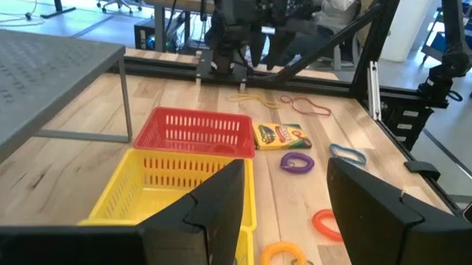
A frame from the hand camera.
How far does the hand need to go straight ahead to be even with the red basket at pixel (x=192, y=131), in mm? 317 millimeters
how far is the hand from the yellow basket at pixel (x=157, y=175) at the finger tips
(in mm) 284 millimeters
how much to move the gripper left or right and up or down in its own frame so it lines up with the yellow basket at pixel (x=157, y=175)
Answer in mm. left 148 millimeters, then down 126 millimeters
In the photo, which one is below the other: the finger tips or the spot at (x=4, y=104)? the finger tips
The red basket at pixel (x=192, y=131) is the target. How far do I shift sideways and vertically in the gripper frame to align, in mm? left 129 millimeters, then down 110 millimeters
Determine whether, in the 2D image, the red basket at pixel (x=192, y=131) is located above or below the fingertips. above
